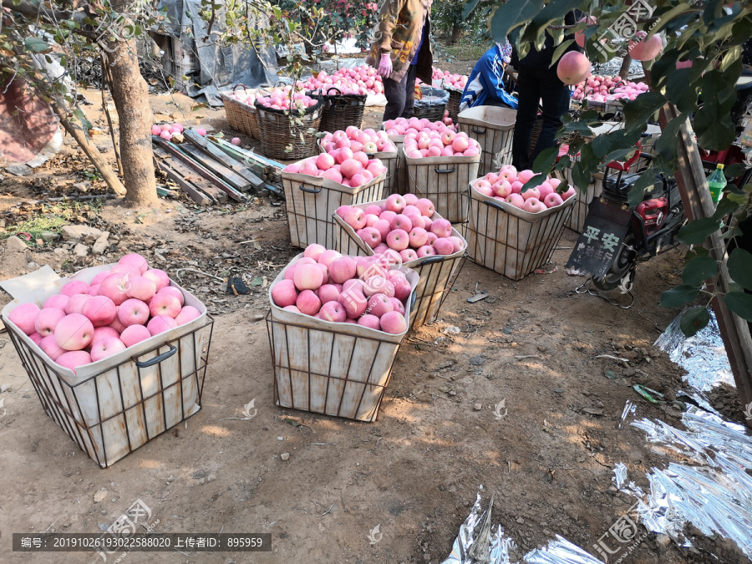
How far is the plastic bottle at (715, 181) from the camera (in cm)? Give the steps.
Edge pixels: (721, 163), (715, 205)
Real span ~ 25.7 cm
Apparent span = sqrt((721 - 715)**2 + (205 - 163)**2) = 42 px
Focal length ~ 490 px
Depth = focal length * real span / apparent span = 490 * 25.7 / 42 = 299.8 cm
